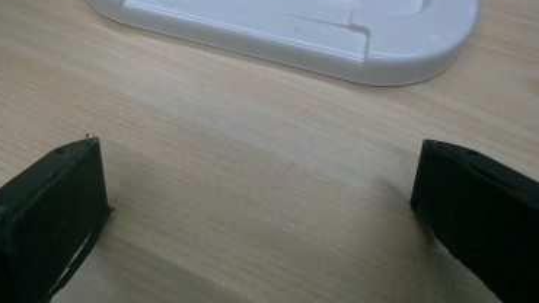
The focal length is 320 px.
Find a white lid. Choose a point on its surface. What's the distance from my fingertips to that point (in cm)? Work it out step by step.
Where the fingertips would meet: at (254, 146), depth ≈ 11.2 cm
White lid: at (362, 18), depth ≈ 11.5 cm
Ahead = object depth − fingertip depth = 11.5 − 11.2 = 0.3 cm
Right of the fingertips ≈ 3.9 cm
Down from the fingertips ≈ -4.7 cm
Distance = √(ahead² + right² + down²) = √(0.3² + 3.9² + (-4.7)²) = 6.1 cm
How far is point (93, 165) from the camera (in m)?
0.075
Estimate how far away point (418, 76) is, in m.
0.113
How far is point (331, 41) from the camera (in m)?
0.112
